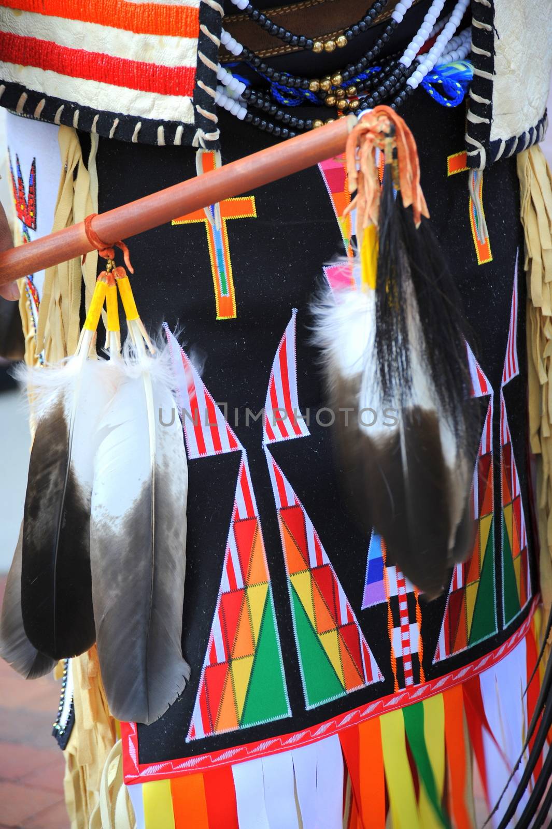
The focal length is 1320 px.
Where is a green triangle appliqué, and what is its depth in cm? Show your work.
Location: (266, 675)
Opposite edges: (263, 722), (271, 591)
Span in the image = √((271 - 263)² + (722 - 591)²) = 131 px
True span ≈ 10.7 cm
Distance from the camera = focal length · true span / span in the image = 1320 · 10.7 / 131 = 107.8 cm
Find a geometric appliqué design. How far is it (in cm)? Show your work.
Location: (510, 493)
Opposite edges: (514, 616), (517, 255)
Span in the image = √((517 - 514)² + (616 - 255)²) = 361 px
True span ≈ 32.9 cm
Distance from the camera = focal length · true span / span in the image = 1320 · 32.9 / 361 = 120.3 cm
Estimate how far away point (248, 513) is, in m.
1.061
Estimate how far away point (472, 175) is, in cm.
111.4
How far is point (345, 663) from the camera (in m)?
1.097
